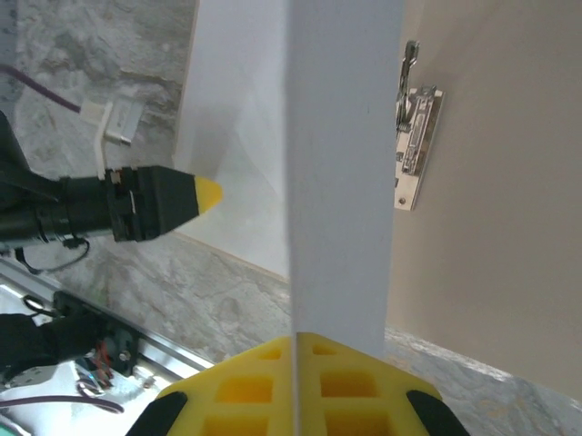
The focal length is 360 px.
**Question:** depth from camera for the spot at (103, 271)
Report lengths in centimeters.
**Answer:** 51.7

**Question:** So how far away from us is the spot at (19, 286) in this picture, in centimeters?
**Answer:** 64.1

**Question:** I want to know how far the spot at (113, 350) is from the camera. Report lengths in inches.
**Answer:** 19.8

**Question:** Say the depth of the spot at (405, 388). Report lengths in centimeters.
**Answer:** 6.3

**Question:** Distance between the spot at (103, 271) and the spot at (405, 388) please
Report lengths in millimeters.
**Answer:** 544

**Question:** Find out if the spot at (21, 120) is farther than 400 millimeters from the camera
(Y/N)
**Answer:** Y

